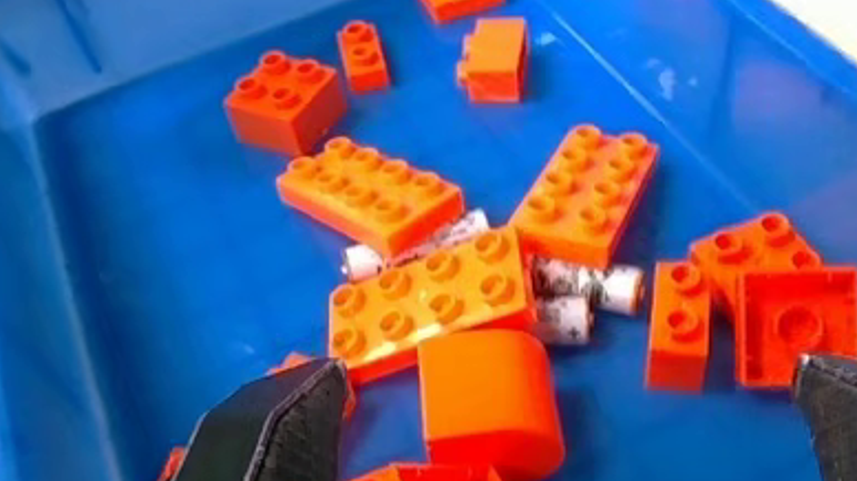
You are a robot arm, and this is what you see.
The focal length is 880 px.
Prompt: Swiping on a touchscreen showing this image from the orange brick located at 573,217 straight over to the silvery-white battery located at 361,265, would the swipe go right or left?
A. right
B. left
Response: B

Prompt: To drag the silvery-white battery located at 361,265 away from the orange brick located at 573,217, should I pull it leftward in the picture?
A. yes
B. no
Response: A

